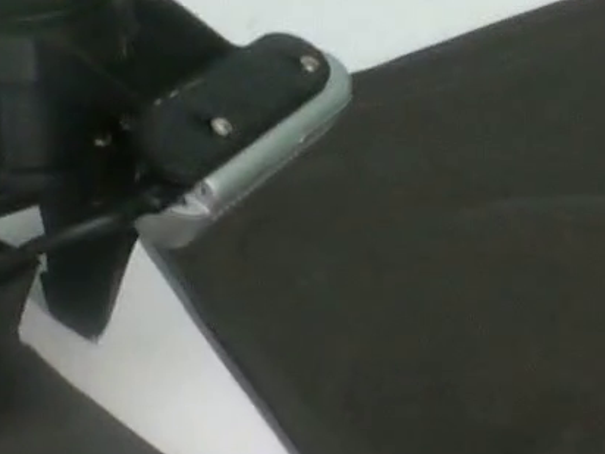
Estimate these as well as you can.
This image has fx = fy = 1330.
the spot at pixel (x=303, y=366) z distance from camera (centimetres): 47.6
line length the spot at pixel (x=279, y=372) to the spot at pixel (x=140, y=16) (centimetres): 14.0
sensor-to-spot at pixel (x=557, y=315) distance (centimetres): 49.4
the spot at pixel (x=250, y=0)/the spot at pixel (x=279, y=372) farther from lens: spot at pixel (x=250, y=0)
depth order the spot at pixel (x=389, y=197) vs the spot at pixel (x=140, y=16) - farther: spot at pixel (x=389, y=197)
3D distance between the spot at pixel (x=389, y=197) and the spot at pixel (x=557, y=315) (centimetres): 8.5
